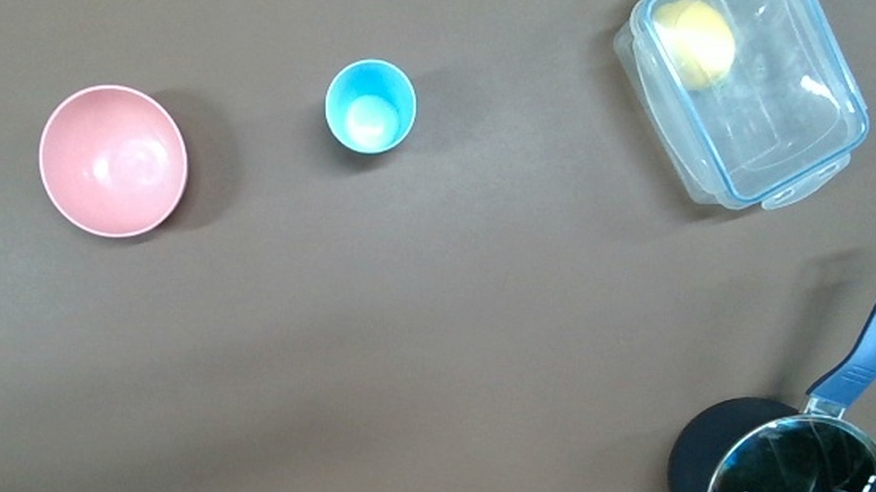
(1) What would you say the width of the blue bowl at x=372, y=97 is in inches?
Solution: The blue bowl at x=372, y=97 measures 3.1 inches across.
